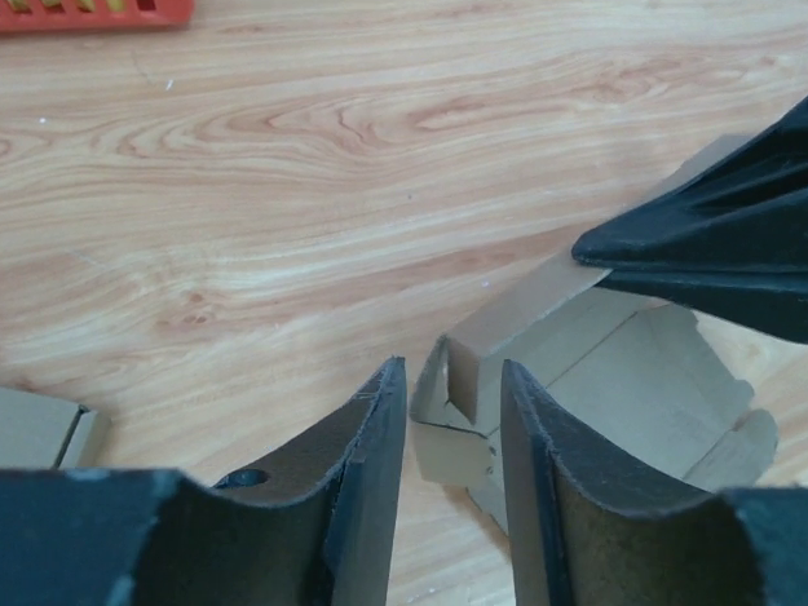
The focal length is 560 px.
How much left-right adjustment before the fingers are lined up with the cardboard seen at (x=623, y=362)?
right 9.1 cm
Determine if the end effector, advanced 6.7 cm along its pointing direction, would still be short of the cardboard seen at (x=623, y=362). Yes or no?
yes
